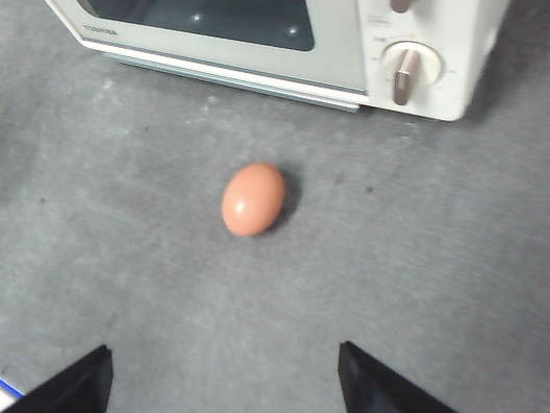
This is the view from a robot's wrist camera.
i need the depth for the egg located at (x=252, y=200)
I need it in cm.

34.3 centimeters

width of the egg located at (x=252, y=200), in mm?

44 millimeters

